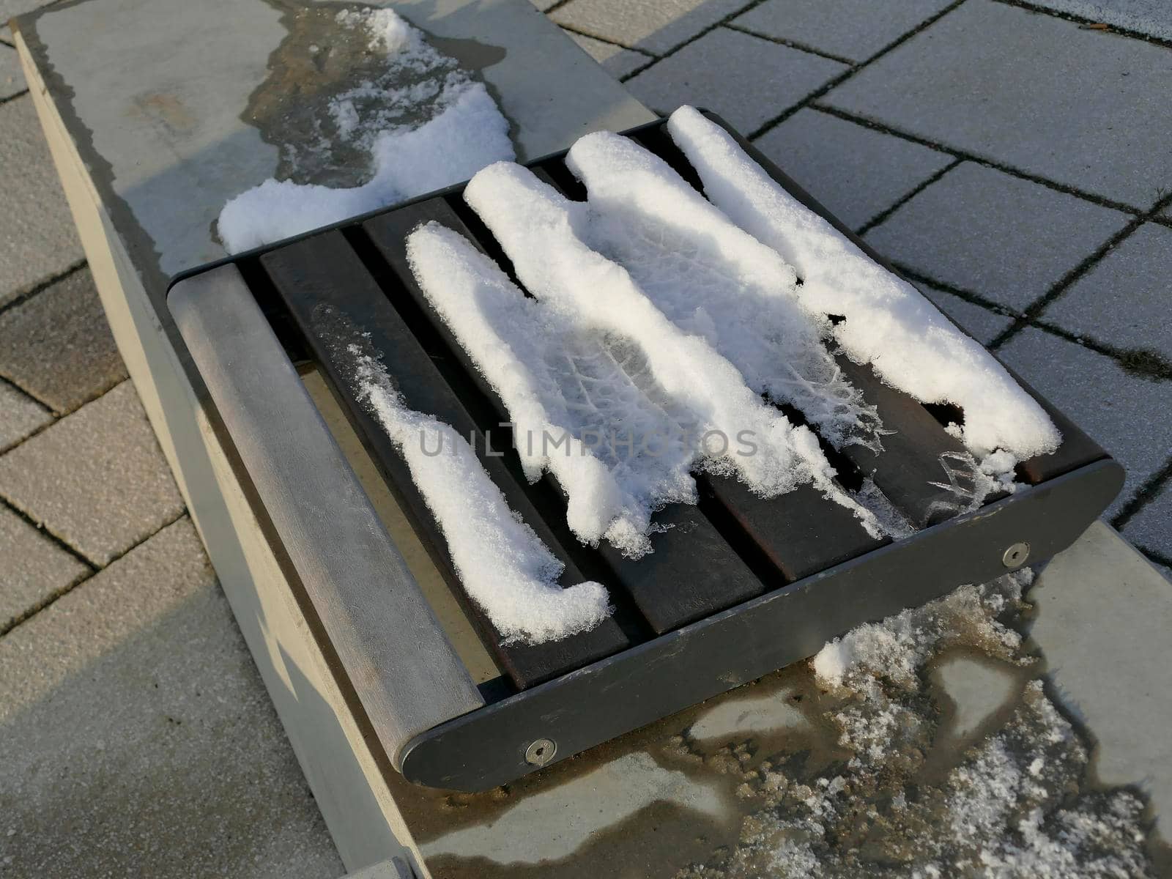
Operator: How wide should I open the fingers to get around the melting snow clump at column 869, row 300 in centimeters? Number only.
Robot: 6
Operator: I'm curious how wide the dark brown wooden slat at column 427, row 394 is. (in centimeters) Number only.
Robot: 7
